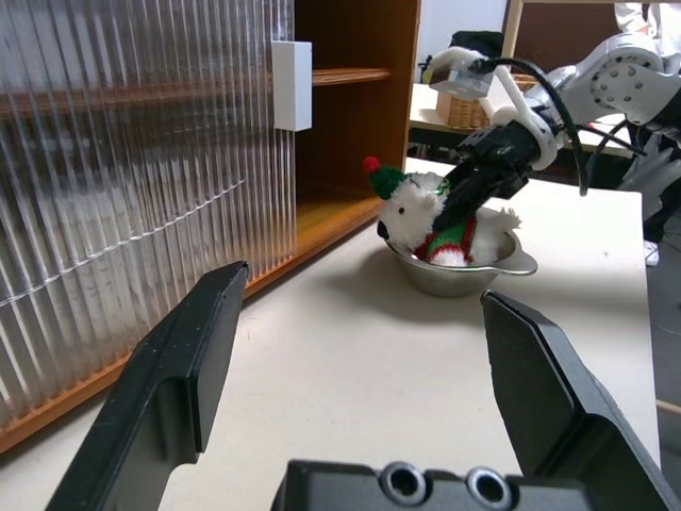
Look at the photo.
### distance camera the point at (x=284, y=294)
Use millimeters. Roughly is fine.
343

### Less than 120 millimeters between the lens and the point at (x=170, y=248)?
no

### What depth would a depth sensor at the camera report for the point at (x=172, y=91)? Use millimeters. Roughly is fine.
225

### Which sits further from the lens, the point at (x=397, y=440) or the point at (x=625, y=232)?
point at (x=625, y=232)

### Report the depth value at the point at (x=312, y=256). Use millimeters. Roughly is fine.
386

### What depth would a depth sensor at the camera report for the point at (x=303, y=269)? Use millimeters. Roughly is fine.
379

